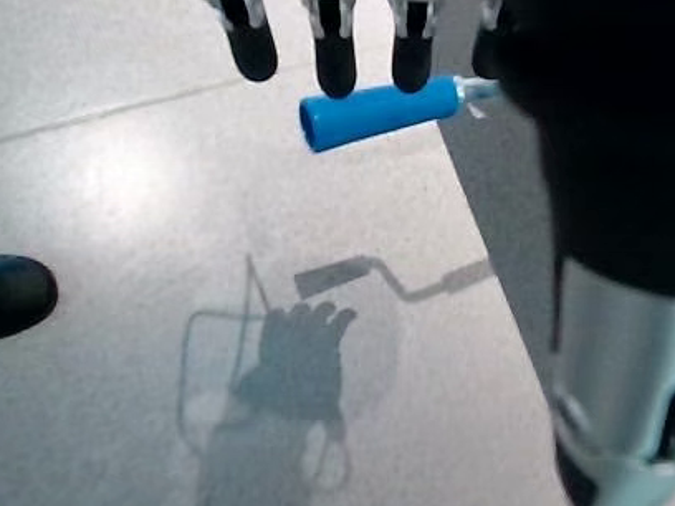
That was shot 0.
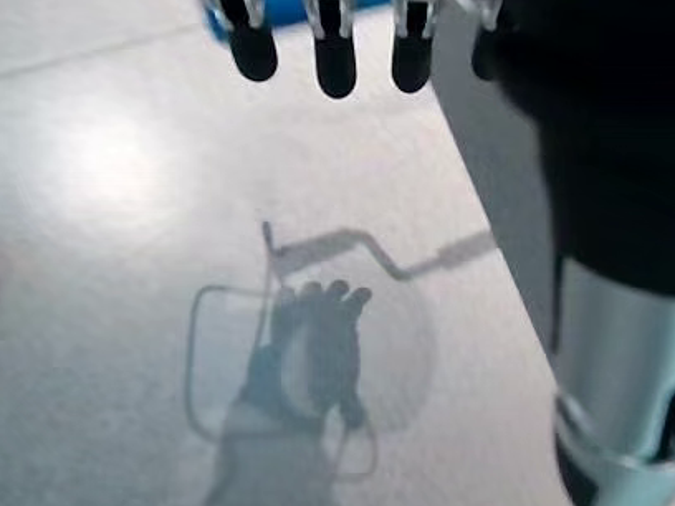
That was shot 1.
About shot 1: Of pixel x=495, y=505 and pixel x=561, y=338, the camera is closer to pixel x=561, y=338.
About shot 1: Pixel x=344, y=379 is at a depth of 445 mm.
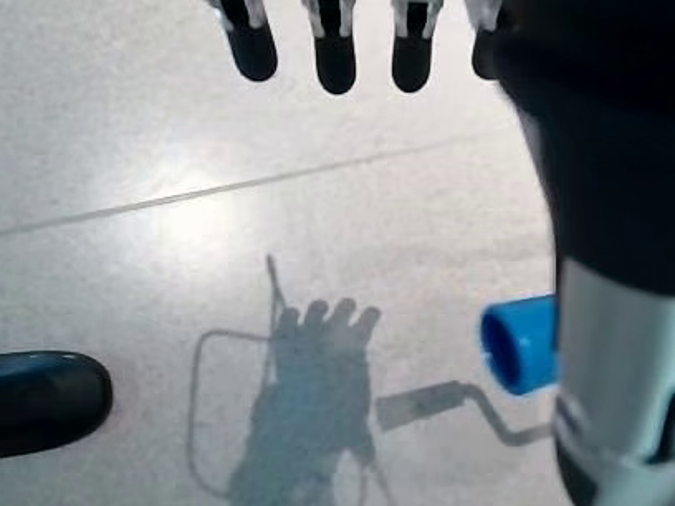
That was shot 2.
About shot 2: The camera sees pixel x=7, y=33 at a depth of 462 mm.
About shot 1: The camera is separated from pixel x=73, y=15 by 449 mm.
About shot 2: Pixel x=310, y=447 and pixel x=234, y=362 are 90 mm apart.
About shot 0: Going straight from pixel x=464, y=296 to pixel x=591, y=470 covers 423 mm.
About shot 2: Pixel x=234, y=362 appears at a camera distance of 419 mm.
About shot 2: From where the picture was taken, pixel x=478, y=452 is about 424 mm away.
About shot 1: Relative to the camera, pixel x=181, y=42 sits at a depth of 464 mm.
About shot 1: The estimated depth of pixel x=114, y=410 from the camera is 409 mm.
